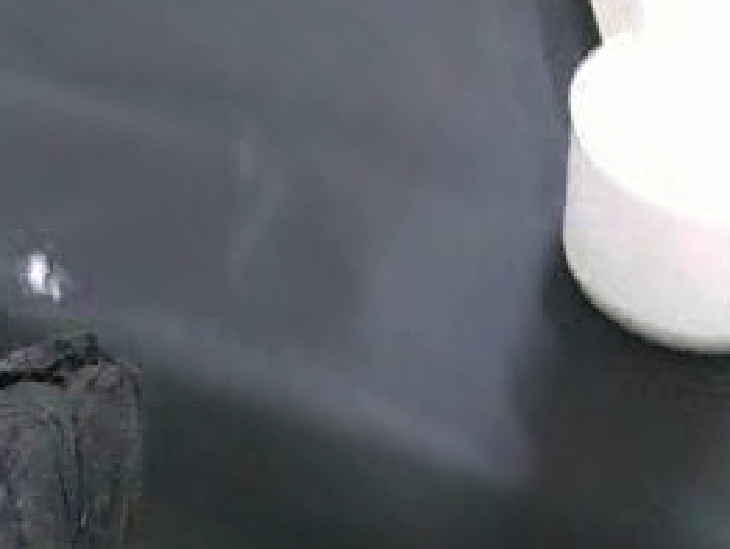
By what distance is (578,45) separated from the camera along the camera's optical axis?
0.908 ft

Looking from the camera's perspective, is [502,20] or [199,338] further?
[502,20]

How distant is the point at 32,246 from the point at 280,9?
10.0 centimetres

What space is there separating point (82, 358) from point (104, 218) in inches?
5.37

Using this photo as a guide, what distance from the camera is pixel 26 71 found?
272 millimetres

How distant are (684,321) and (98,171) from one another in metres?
0.126

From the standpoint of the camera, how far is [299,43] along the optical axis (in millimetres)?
279

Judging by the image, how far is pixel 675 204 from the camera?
17.4cm

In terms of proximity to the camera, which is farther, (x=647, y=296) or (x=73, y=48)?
(x=73, y=48)

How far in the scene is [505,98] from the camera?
0.261 m

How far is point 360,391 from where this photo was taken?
197mm

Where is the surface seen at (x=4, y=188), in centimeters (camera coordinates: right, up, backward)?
(-7.5, 1.8, -24.0)

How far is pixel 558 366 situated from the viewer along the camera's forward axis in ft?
0.654

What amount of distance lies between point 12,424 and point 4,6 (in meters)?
0.233

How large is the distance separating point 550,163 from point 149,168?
8.5cm

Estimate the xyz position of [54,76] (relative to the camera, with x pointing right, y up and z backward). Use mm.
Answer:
(-73, 46, -270)

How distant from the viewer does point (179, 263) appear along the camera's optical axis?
222 mm

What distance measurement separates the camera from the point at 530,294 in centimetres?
21.3

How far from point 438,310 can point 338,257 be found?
24 mm

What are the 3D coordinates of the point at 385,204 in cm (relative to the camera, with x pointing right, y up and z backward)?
(0.5, 1.4, -23.4)
